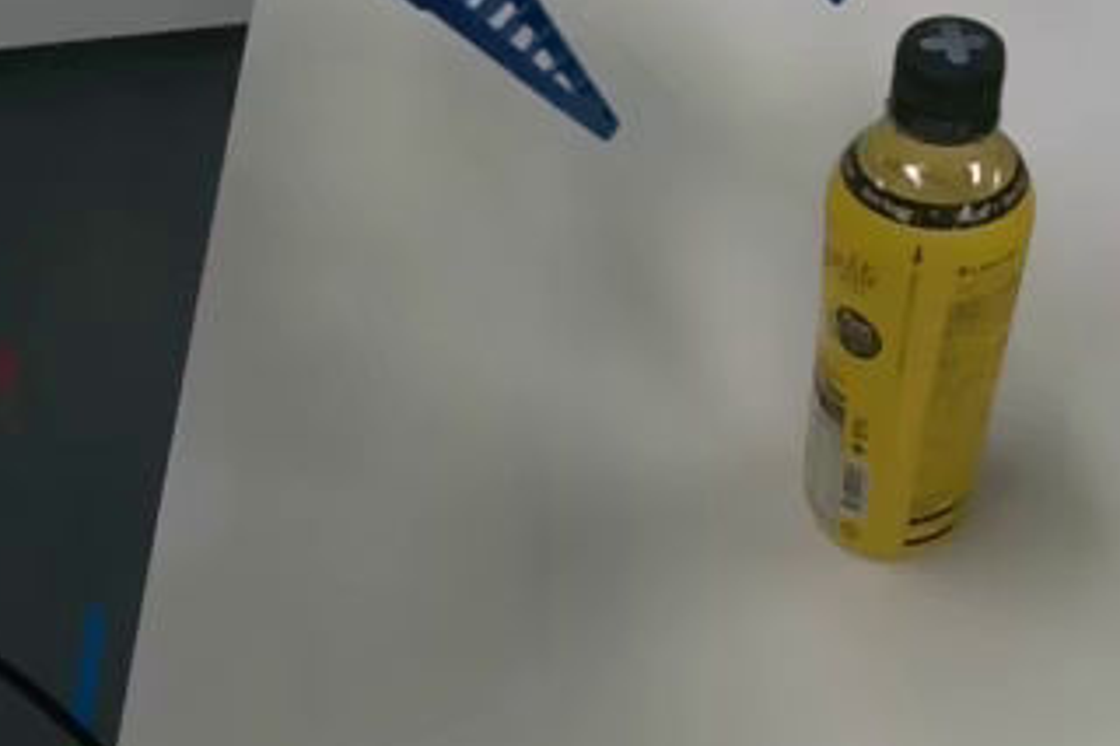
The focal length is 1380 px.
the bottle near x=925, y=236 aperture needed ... 56 mm
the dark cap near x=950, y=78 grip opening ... 28 mm
